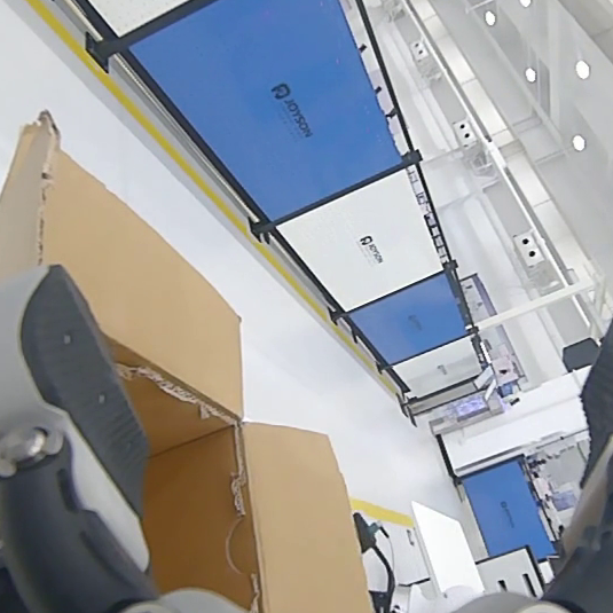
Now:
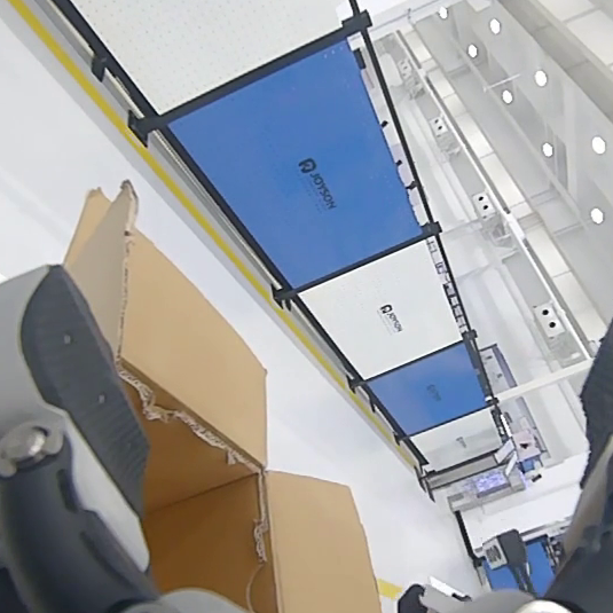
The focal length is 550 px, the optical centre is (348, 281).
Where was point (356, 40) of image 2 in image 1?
out of view
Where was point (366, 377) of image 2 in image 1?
[347, 309]
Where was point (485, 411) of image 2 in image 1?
[465, 340]
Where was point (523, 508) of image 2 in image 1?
[501, 430]
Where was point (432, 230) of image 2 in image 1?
[412, 159]
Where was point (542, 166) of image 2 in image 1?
[525, 92]
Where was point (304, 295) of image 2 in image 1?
[282, 227]
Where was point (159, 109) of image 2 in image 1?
[119, 30]
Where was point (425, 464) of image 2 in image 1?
[407, 391]
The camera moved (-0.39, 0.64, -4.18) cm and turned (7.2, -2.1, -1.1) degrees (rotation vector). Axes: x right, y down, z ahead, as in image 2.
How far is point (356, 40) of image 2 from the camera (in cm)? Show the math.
Same point in image 1: out of view, so can't triangulate
Depth by eye ≈ 243.4 cm
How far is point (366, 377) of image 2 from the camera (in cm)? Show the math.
Same point in image 1: (347, 309)
Lens distortion: small
Without the rotation = (347, 309) rotated by (-7.2, 2.1, 1.1) degrees = (366, 379)
Parallax in y = 379 - 377 = 2 px, too small to triangulate
Depth by eye ≈ 446.6 cm
